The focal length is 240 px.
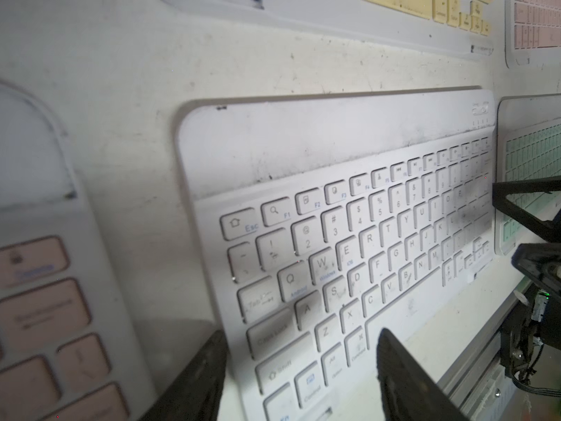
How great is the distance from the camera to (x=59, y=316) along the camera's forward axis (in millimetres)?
69

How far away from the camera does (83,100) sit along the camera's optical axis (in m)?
0.071

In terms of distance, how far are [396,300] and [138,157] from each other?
155 millimetres

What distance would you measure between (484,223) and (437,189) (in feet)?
0.306

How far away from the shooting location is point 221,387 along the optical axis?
9.0 cm

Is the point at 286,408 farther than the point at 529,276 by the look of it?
No

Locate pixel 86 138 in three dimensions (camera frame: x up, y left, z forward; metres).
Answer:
(0.020, 0.055, 0.072)

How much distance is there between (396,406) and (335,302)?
0.048 metres

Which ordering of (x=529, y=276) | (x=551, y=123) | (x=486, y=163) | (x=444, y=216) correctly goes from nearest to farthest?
(x=529, y=276) → (x=444, y=216) → (x=486, y=163) → (x=551, y=123)

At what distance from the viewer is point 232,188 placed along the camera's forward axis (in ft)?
0.307

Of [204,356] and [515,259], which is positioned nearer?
[204,356]

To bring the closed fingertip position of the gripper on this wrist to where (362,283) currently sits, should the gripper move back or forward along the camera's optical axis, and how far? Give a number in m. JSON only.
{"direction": "forward", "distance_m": 0.034}

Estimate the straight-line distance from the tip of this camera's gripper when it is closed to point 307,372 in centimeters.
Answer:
3.1

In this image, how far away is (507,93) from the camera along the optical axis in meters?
0.208

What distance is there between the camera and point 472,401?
0.234m

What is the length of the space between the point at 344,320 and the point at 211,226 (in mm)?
85

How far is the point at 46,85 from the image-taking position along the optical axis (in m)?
0.068

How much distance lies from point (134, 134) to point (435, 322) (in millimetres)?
227

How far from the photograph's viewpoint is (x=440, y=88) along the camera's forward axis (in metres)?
0.154

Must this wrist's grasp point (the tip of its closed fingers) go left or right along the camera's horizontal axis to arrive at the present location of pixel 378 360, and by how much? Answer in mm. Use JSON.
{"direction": "right", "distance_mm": 31}

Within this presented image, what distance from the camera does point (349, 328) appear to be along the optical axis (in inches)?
4.96

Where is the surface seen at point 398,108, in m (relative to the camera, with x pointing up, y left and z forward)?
(0.057, -0.071, 0.134)

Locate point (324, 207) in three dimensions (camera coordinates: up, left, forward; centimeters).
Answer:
(0.1, -2.2, 11.5)

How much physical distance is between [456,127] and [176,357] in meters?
0.216

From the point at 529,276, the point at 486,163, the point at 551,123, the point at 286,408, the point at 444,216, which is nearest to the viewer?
the point at 286,408

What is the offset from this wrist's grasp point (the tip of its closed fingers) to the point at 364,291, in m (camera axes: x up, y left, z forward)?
(0.006, -0.041, 0.036)

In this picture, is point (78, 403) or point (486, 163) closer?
point (78, 403)
